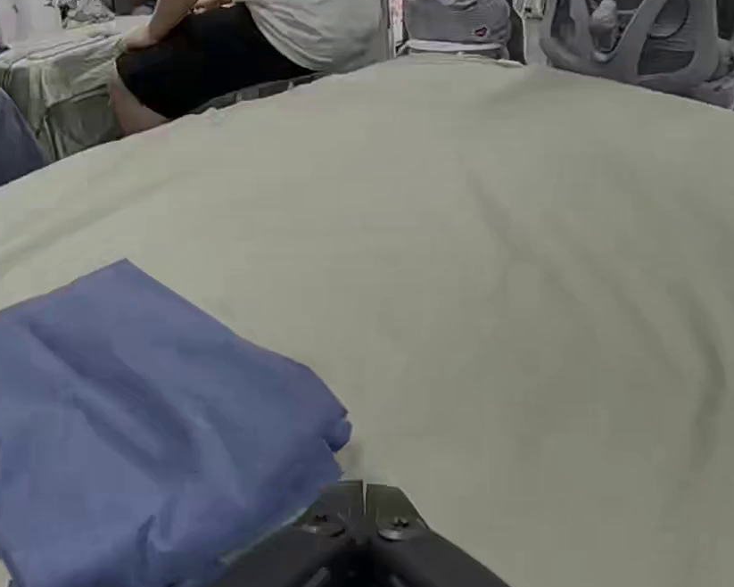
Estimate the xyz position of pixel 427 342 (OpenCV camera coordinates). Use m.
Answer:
(0.037, 0.029, 0.304)

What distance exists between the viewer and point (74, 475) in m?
0.17

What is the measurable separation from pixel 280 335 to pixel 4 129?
1171mm

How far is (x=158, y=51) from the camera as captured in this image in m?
1.05

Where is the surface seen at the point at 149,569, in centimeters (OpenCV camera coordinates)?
(-7.4, 9.5, 14.8)

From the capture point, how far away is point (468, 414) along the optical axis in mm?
256

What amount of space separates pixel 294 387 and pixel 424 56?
1056 mm

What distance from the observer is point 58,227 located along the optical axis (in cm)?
45.8

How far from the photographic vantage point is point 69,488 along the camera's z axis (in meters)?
0.16

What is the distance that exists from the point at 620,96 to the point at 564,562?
825mm

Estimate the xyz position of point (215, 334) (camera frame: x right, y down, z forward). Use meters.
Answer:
(-0.074, 0.020, 0.241)

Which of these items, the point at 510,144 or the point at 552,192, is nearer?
the point at 552,192

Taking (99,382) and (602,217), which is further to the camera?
(602,217)

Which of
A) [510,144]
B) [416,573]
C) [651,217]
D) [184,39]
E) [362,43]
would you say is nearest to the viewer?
[416,573]

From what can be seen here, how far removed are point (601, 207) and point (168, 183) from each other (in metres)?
0.45

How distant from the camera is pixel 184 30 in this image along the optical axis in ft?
3.44

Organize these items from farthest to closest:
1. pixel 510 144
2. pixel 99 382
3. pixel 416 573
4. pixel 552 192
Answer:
pixel 510 144 → pixel 552 192 → pixel 99 382 → pixel 416 573

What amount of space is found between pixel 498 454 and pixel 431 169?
0.36m

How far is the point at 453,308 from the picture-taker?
330mm

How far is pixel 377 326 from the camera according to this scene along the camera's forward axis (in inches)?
12.52

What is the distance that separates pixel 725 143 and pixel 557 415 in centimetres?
60.5

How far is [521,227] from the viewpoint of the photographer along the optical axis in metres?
0.41
